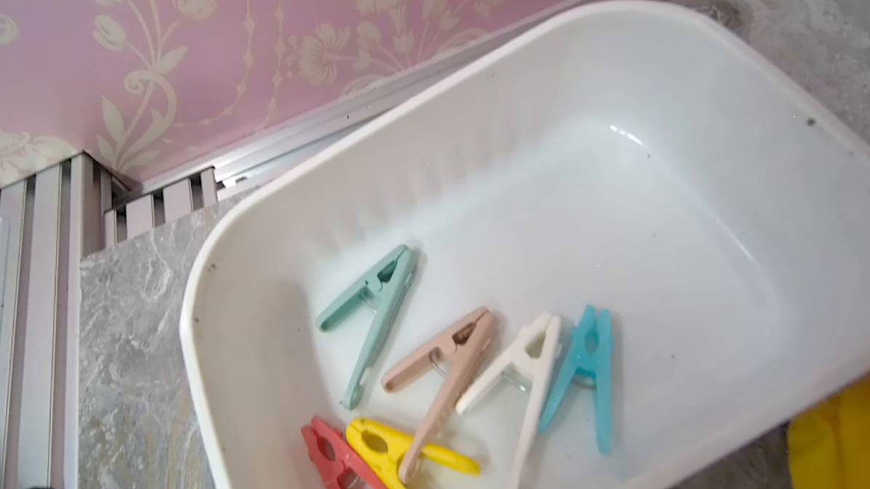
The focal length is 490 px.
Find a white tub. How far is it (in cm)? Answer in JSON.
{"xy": [655, 210], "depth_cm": 23.4}
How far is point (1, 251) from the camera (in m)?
0.338
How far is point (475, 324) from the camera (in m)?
0.227
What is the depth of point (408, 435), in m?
0.215
